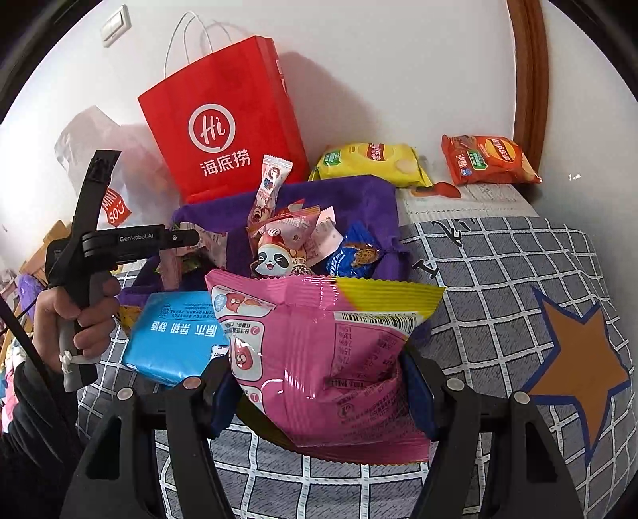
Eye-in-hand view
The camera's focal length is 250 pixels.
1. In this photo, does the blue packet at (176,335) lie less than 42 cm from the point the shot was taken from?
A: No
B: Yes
B
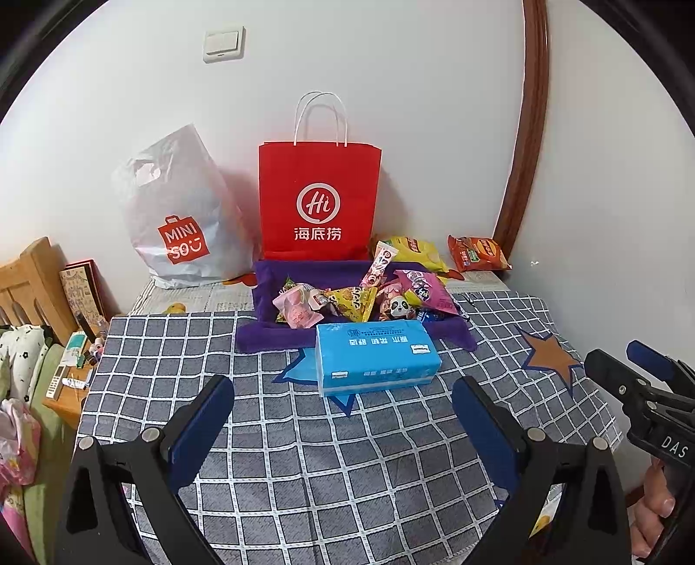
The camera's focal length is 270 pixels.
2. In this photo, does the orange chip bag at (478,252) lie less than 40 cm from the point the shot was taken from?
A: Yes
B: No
B
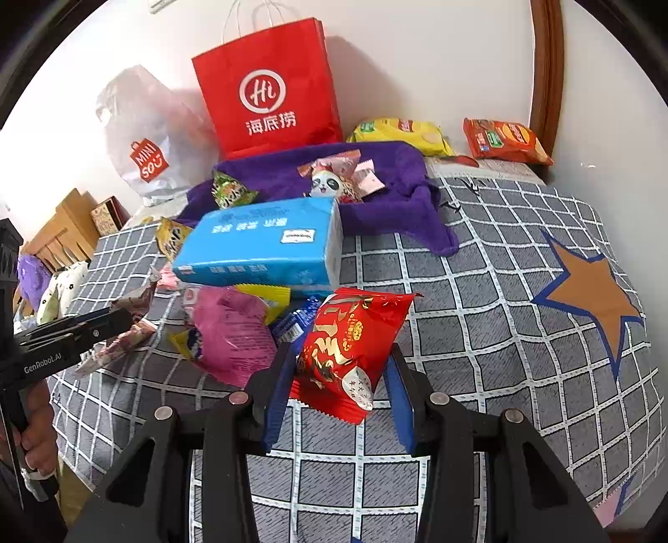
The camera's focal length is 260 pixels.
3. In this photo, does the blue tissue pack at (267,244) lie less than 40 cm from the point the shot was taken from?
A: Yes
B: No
A
